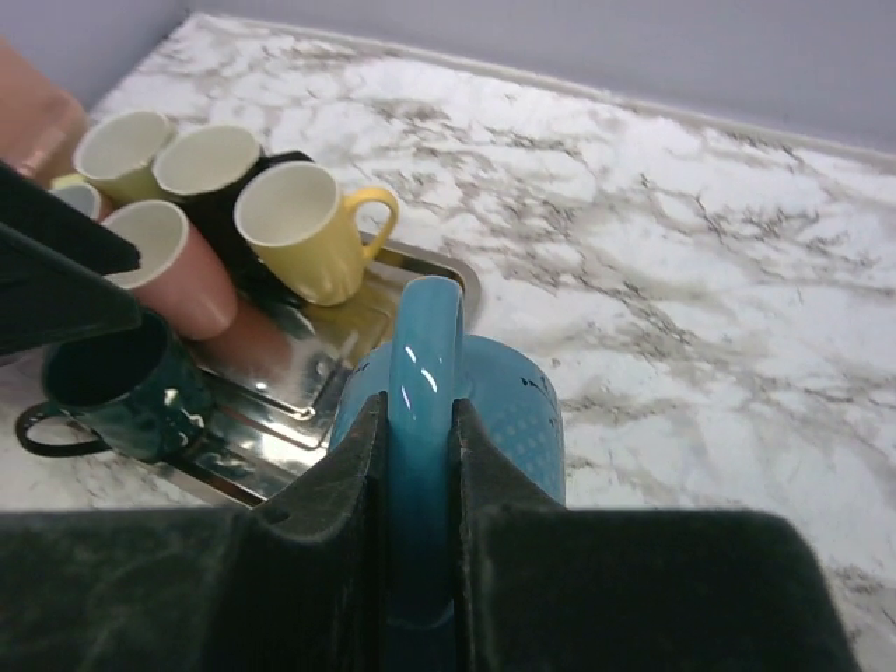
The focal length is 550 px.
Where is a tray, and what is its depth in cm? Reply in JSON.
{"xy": [277, 367], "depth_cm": 45.9}
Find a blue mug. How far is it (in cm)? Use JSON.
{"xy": [434, 364], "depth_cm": 12.7}
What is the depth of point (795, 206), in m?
0.462
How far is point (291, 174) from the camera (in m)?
0.422
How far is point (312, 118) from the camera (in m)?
0.603
